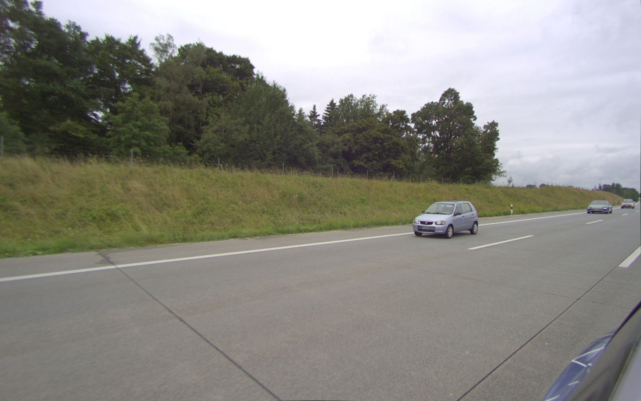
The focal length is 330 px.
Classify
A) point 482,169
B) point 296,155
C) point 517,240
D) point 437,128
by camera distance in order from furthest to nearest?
point 437,128 > point 482,169 > point 296,155 > point 517,240

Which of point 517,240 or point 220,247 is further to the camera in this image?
point 517,240

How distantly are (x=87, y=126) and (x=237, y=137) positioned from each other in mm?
15678

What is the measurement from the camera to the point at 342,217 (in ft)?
69.9

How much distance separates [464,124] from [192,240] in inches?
2183

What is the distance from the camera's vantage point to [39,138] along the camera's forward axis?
30.5 metres

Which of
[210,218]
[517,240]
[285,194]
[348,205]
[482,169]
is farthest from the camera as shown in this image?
[482,169]

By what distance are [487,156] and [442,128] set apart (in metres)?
9.47

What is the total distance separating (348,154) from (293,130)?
458 inches

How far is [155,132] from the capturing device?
87.1 feet

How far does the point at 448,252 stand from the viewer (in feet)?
30.2

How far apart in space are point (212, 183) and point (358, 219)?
873 cm

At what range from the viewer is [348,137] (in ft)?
135

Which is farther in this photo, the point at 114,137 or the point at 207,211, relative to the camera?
the point at 114,137

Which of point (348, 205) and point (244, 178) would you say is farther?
point (348, 205)

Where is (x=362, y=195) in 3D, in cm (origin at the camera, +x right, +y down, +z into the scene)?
(370, -8, 2669)

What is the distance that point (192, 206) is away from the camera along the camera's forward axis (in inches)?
664

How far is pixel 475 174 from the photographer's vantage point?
60.2 metres

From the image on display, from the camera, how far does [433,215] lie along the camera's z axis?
13572mm

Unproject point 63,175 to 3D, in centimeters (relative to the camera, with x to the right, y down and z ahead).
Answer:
(-1137, -89, 1489)

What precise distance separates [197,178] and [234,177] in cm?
243

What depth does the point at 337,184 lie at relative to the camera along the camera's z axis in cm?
2644

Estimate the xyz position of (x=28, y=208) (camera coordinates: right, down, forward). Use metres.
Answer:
(-11.09, 0.42, 12.78)
